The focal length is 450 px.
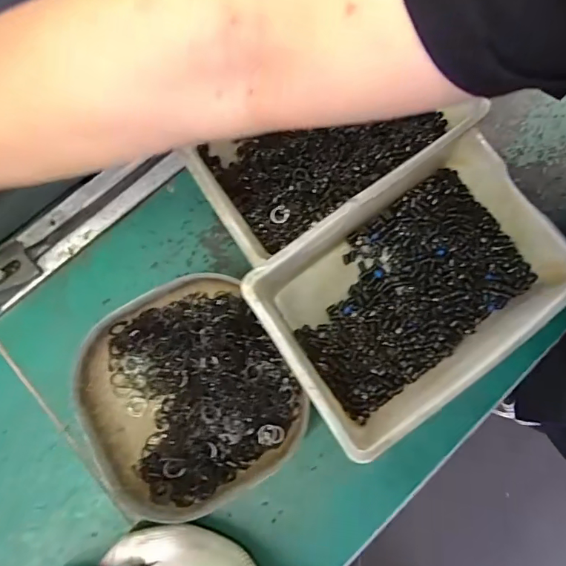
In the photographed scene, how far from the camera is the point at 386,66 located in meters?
0.178

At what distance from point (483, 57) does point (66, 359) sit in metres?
0.338

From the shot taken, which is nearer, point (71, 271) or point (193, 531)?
point (193, 531)

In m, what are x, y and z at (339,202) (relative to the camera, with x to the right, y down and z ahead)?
(0.043, -0.061, 0.331)

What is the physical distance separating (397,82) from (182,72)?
0.097 meters

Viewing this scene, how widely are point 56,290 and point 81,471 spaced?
0.438 feet

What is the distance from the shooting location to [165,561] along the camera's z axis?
0.301 meters

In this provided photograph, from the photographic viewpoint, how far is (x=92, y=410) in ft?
1.072

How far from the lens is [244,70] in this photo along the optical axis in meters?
0.197

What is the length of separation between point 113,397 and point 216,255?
12.6 cm

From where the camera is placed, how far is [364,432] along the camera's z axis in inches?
12.14

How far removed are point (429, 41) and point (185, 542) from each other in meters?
0.319

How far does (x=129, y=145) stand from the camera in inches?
9.22

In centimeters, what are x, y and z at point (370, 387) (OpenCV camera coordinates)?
(6.3, 7.4, 32.5)

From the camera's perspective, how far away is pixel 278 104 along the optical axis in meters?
0.208

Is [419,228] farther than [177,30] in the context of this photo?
Yes

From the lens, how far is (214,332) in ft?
1.088

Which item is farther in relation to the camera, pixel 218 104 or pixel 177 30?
pixel 218 104

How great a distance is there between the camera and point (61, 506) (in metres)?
0.338

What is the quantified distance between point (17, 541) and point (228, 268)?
0.772 feet

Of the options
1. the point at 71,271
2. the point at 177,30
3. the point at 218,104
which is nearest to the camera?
the point at 177,30

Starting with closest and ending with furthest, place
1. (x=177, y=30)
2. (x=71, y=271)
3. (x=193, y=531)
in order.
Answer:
(x=177, y=30) < (x=193, y=531) < (x=71, y=271)

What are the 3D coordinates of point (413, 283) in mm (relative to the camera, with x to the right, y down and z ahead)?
(99, -1, 335)
